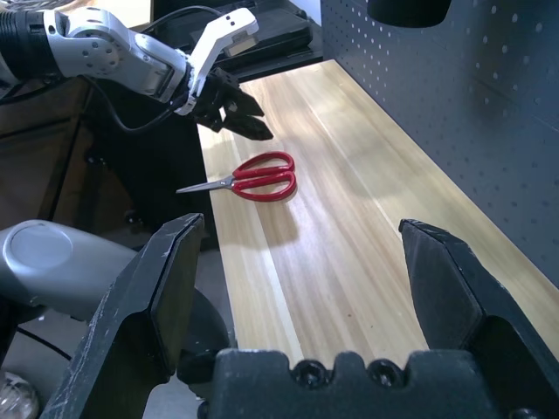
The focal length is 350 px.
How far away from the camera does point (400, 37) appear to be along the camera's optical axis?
0.44 metres

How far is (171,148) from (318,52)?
49.2 cm

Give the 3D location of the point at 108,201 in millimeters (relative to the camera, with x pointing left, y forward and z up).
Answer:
(685, 1445, 38)

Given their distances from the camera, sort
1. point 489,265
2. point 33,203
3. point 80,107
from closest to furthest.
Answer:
point 489,265 < point 33,203 < point 80,107

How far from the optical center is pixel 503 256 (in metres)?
0.34

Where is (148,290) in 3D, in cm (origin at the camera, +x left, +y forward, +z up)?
(2.9, 8.1, -1.9)

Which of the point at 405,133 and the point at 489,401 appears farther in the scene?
the point at 405,133

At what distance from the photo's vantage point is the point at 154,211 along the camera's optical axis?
1.14m

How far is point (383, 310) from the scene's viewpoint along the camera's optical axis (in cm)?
31.6

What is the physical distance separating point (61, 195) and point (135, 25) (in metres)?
1.14

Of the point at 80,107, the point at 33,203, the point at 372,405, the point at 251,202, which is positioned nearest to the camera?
the point at 372,405

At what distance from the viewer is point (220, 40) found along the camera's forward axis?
1.195 ft

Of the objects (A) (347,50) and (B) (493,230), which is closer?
(B) (493,230)

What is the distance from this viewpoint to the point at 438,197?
0.40 metres

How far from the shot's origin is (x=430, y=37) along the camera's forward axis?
0.38 meters

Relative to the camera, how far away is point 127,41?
1.107 feet

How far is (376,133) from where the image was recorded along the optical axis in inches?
19.66

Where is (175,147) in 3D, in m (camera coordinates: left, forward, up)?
(0.233, 0.836, 0.153)

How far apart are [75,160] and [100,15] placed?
1595mm

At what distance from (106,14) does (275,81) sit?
1.232ft

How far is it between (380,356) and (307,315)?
71mm

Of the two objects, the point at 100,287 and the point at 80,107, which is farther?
the point at 80,107

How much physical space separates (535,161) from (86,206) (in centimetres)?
152.3
